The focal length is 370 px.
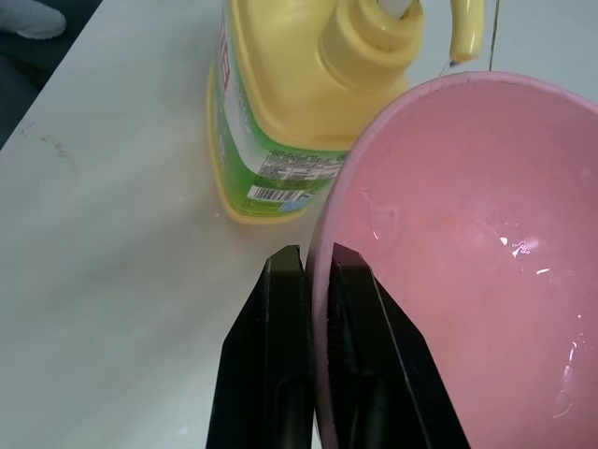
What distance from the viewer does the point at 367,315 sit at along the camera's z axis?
0.216 feet

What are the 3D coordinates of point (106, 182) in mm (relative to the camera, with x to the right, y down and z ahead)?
(-122, -27, 238)

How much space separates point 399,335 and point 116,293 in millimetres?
202

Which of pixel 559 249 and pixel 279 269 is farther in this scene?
pixel 559 249

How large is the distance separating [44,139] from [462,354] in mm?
264

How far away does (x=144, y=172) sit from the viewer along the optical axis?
247mm

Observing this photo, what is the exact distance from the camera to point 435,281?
0.139m

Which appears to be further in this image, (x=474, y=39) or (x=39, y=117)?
(x=39, y=117)

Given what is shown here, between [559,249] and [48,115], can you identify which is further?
[48,115]

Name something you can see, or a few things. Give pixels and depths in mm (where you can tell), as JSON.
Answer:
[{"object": "squat yellow plastic pump jug", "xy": [299, 104]}, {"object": "smooth round pink plastic bowl", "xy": [466, 253], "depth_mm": 143}]

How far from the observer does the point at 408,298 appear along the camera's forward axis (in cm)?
13.6

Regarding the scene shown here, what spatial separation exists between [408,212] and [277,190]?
7.0 cm

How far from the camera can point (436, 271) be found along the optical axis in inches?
5.48

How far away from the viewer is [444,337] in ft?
0.456

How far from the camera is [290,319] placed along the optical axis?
0.212 feet

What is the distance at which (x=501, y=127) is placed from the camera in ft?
0.378

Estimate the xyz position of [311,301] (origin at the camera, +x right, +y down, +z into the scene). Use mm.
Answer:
(3, 15, 73)
